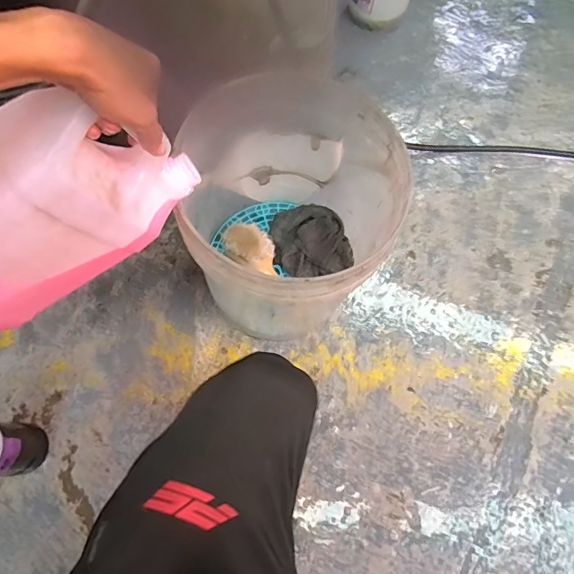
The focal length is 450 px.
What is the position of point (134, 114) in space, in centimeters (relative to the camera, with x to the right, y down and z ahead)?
(-12.0, -13.6, 35.6)

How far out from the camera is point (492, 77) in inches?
44.95

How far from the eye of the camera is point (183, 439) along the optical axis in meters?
0.47

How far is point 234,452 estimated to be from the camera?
454 mm

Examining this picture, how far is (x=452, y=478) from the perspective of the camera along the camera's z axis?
31.43 inches

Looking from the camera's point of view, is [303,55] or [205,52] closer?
[303,55]

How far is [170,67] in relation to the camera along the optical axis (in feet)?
2.75

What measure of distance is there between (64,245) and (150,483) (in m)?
0.25

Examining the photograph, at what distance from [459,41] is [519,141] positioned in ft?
1.09

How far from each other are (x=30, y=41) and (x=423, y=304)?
78.8 cm

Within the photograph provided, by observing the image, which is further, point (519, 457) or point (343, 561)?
point (519, 457)

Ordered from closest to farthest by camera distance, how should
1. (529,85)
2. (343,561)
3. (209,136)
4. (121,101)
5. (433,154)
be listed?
(121,101) → (209,136) → (343,561) → (433,154) → (529,85)

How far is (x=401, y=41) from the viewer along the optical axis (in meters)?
1.16

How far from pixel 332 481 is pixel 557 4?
4.579 ft

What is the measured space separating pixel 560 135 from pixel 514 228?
298 mm

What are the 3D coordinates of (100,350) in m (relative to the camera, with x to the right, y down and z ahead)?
(-0.344, 0.117, 0.836)

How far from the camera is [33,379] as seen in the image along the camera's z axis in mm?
810

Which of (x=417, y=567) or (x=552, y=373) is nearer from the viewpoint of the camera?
(x=417, y=567)

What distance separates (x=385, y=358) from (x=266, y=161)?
42.7 centimetres

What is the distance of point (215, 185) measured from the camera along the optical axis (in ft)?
2.46

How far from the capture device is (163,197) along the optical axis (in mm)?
474

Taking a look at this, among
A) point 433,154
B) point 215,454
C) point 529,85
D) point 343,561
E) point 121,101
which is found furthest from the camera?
point 529,85

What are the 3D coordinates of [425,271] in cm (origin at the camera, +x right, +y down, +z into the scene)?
(28.7, -3.1, 93.5)
